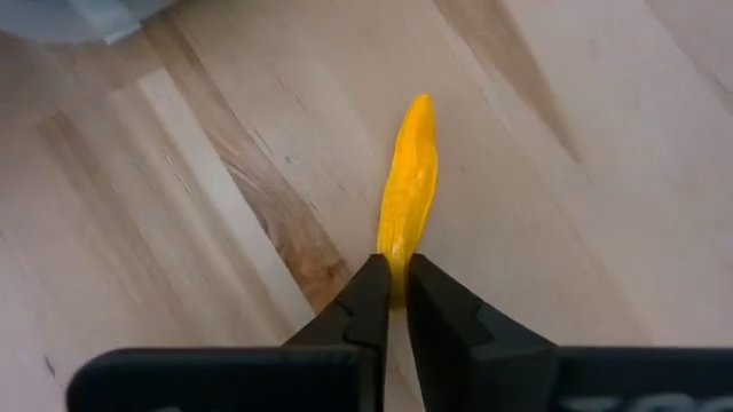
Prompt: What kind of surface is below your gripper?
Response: A light wooden surface

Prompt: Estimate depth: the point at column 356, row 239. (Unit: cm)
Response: 11.6

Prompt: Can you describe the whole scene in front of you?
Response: A slender yellow-orange object lies between the tips of my black gripper fingers, over a light wooden surface with darker streaks in the grain. Part of a pale grey, rounded object shows in the top left corner.

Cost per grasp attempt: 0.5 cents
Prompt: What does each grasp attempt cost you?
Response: Each grasp attempt costs 0.5 cents.

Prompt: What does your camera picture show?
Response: It shows a black gripper with its fingertips around one end of a slim yellow-orange object, above a wooden surface.

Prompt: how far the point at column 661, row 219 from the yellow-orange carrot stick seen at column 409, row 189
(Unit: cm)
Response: 9.9

